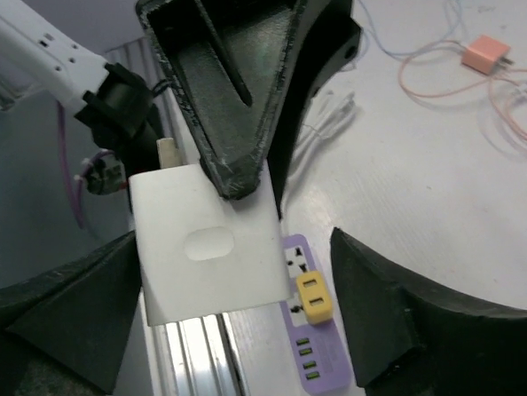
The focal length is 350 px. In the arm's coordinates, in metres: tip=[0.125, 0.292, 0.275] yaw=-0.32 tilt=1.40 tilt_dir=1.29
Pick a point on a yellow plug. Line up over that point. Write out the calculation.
Yellow plug: at (312, 291)
Spot straight below the gripper: (237, 237)
Gap right in the picture: about 0.022 m
Gap up in the picture: about 0.024 m (measured in the arm's xy plane; from this camera angle, the point appears below the landing spot)
Picture right, in the arm's axes = (cos(yaw), sin(yaw)) = (cos(-0.32), sin(-0.32)) = (0.949, -0.315)
Picture up, in the arm's axes = (-sin(yaw), cos(yaw)) = (0.315, 0.949)
Move = gap right * picture right + gap up * picture up = 0.022 * (0.949, -0.315) + 0.024 * (0.315, 0.949) = (0.028, 0.016) m
New position = tip + move = (0.125, 0.292) + (0.028, 0.016) = (0.153, 0.308) m
Distance to move = sqrt(0.028^2 + 0.016^2) = 0.032 m
Lined up before moving (within 0.02 m)? 0.032 >= 0.02, so no
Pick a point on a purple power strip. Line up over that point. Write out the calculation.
Purple power strip: at (318, 351)
Spot straight below the gripper: (237, 237)
Gap right in the picture: about 0.022 m
Gap up in the picture: about -0.022 m
Picture right, in the arm's axes = (cos(yaw), sin(yaw)) = (cos(-0.32), sin(-0.32)) = (0.949, -0.315)
Picture up, in the arm's axes = (-sin(yaw), cos(yaw)) = (0.315, 0.949)
Move = gap right * picture right + gap up * picture up = 0.022 * (0.949, -0.315) + (-0.022) * (0.315, 0.949) = (0.014, -0.028) m
New position = tip + move = (0.125, 0.292) + (0.014, -0.028) = (0.139, 0.264) m
Distance to move = sqrt(0.014^2 + (-0.028)^2) = 0.031 m
Lined up before moving (within 0.02 m)? 0.031 >= 0.02, so no
